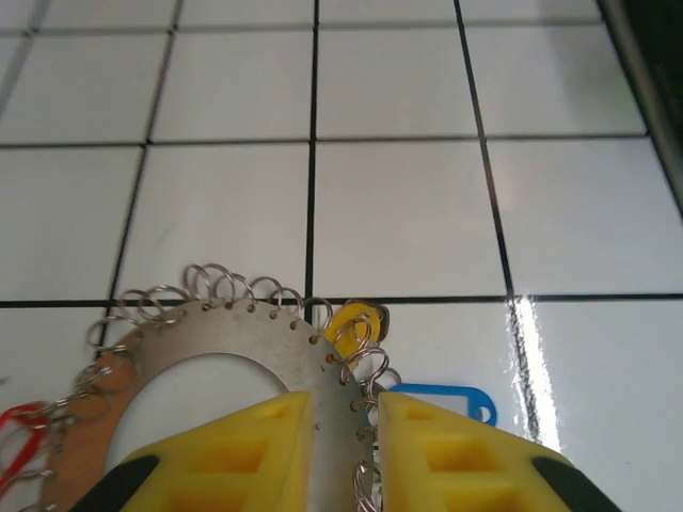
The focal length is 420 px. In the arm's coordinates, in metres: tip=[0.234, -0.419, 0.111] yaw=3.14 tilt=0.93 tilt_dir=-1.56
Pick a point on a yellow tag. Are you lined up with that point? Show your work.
Yellow tag: pixel (352, 323)
Spot straight below the gripper: (348, 439)
Gap right in the image ≈ 0.003 m
Gap up in the image ≈ 0.050 m
Image right, in the arm's axes = (cos(yaw), sin(yaw)) = (cos(3.14), sin(3.14)) = (-1.000, 0.002)
Image up, in the arm's axes = (-sin(yaw), cos(yaw)) = (-0.002, -1.000)
Move = gap right × image right + gap up × image up = 0.003 × (-1.000, 0.002) + 0.050 × (-0.002, -1.000) = (-0.003, -0.050) m
Target = tip + move = (0.234, -0.419) + (-0.003, -0.050) = (0.231, -0.469) m
Distance to move = √((-0.003)² + (-0.050)²) = 0.050 m
Lined up (within 0.02 m)? 0.050 ≥ 0.02, so no
